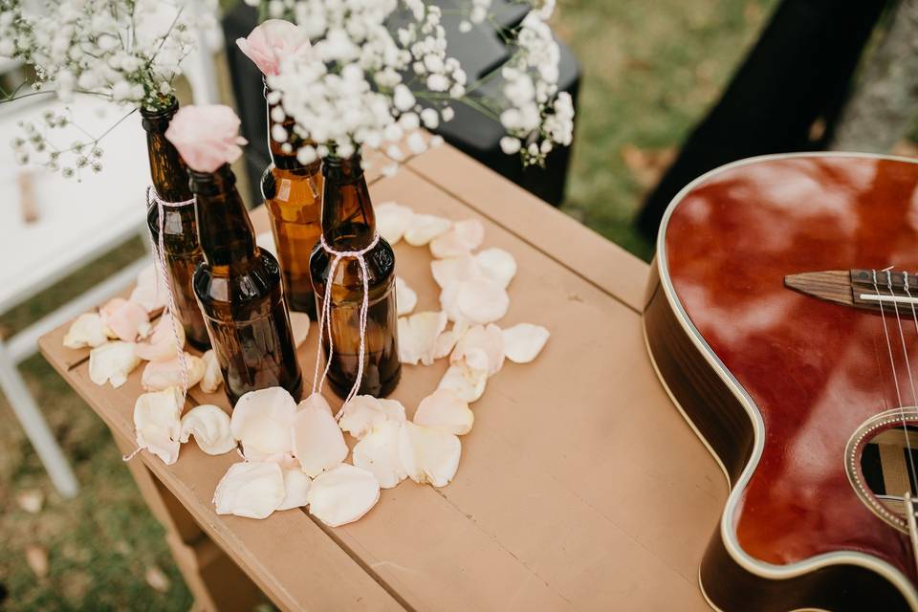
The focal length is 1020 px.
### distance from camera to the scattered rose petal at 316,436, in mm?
630 mm

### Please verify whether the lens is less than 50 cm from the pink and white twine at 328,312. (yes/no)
no

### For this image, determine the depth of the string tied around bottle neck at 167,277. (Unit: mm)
632 mm

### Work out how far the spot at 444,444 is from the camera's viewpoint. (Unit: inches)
25 in

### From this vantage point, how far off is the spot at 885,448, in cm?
62 cm

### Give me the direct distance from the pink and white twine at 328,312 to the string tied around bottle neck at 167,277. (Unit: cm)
11 cm

